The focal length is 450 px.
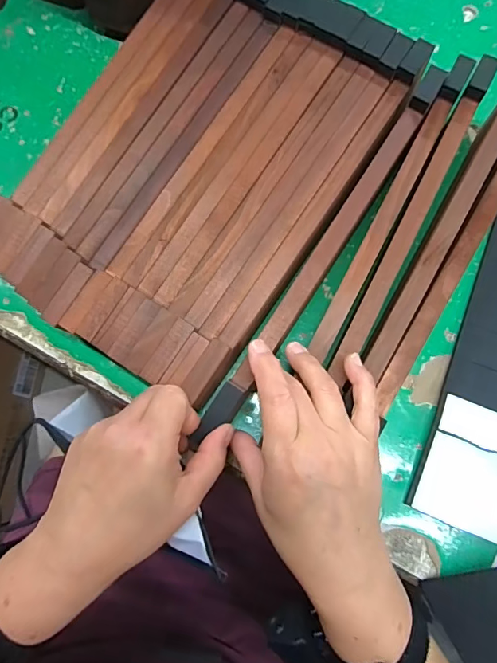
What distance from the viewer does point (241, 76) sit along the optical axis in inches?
15.07

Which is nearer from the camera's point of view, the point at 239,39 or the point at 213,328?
the point at 213,328

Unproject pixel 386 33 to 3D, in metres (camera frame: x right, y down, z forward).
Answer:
(0.114, -0.246, 0.363)

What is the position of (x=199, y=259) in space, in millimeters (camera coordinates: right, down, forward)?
(-39, -57, 356)

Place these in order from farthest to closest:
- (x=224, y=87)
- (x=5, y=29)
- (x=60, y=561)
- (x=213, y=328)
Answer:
(x=5, y=29), (x=224, y=87), (x=213, y=328), (x=60, y=561)

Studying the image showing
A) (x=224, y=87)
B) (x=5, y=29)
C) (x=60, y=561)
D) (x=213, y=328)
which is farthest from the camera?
(x=5, y=29)

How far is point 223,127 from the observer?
14.74 inches

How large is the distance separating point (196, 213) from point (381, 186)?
150 millimetres

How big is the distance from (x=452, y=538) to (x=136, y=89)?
451 millimetres

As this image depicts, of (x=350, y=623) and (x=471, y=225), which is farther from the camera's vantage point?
(x=471, y=225)

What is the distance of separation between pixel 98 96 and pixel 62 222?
11.9 centimetres

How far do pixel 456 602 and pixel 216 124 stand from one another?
0.417 m

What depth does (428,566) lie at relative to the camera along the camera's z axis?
1.122ft

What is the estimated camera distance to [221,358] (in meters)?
0.330

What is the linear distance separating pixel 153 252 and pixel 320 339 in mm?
150

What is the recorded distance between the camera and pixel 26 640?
254 mm

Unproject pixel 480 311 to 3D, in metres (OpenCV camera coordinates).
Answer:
(0.202, -0.017, 0.383)

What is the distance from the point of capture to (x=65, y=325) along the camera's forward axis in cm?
34.3

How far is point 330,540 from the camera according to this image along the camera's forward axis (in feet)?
0.866

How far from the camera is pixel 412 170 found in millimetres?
355

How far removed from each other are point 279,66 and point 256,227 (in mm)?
148

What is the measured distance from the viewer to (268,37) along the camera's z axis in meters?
0.387

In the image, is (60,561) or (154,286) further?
(154,286)
